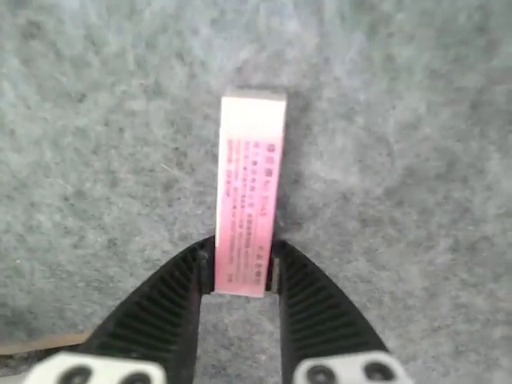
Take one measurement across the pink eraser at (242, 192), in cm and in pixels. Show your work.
Actual size ≈ 1.7 cm
Endpoints: (217, 191), (276, 195)
Size in pixels = √((276 - 217)² + (195 - 191)²) = 59 px
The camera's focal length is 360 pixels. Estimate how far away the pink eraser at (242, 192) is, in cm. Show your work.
Depth = focal length × actual size / size in pixels = 360 × 1.7 / 59 = 10.4 cm
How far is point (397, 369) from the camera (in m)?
0.074
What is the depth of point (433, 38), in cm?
9.5
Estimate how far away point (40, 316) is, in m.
0.140
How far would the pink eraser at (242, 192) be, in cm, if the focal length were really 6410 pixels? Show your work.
Depth = focal length × actual size / size in pixels = 6410 × 1.7 / 59 = 184.7 cm
